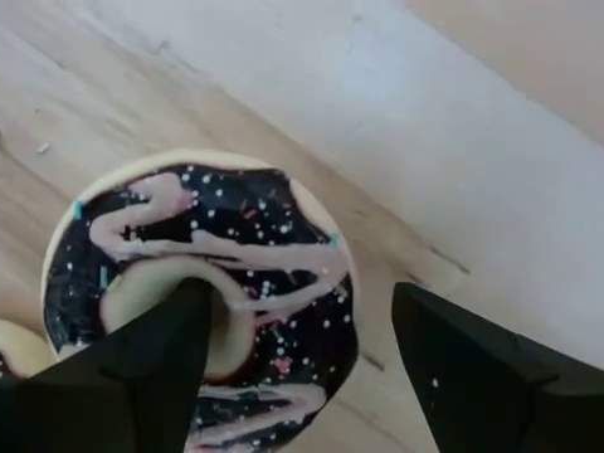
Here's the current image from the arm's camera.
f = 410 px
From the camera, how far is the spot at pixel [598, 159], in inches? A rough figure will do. 4 inches
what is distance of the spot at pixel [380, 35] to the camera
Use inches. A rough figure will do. 4 inches
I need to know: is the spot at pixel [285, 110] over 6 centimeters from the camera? Yes
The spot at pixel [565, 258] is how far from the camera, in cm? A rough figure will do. 12 centimeters
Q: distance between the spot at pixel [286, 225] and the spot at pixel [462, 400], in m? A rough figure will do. 0.05 meters
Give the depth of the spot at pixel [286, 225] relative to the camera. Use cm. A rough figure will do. 9 centimeters
